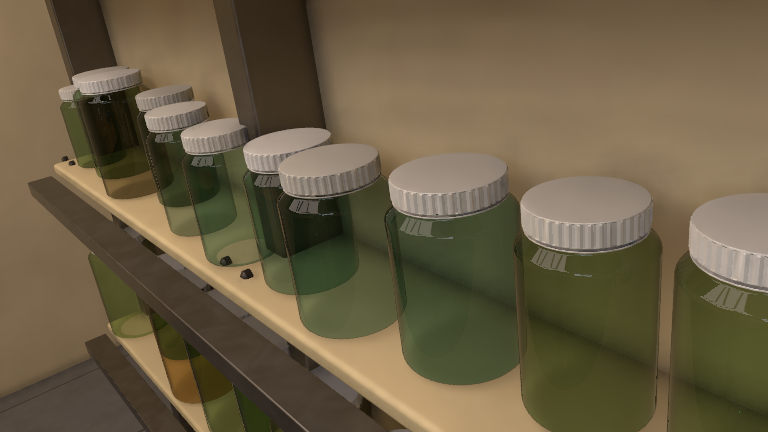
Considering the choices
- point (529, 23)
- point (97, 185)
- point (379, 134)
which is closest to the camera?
point (529, 23)

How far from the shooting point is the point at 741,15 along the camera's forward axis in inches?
18.83

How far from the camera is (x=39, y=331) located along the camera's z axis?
2.467 m

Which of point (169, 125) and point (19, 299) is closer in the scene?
point (169, 125)

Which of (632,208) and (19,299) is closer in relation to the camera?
(632,208)

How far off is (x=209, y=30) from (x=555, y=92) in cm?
76.4

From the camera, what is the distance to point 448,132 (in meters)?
0.772

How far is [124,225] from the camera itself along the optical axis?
1787 millimetres

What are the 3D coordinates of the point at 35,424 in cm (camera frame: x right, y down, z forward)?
(-119.6, 71.5, 226.1)

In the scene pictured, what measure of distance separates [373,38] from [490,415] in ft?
1.546

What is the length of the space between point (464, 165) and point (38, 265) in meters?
2.229

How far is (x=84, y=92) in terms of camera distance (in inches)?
50.28

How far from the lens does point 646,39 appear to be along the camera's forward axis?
54.1 cm

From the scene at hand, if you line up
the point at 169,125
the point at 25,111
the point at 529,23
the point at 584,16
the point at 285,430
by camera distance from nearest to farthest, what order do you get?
1. the point at 584,16
2. the point at 529,23
3. the point at 285,430
4. the point at 169,125
5. the point at 25,111

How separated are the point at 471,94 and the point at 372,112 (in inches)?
7.56

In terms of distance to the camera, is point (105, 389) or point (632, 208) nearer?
point (632, 208)

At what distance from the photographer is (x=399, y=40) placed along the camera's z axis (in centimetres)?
78.5

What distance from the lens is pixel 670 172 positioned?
565 mm

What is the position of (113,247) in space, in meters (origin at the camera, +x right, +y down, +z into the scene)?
(-0.490, 0.057, 1.194)

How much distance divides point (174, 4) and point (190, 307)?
64.1 cm

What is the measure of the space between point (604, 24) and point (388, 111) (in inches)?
13.33

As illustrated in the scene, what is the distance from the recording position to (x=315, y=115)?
96.7 cm

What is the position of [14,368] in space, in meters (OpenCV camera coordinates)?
(-1.369, 0.565, 2.441)
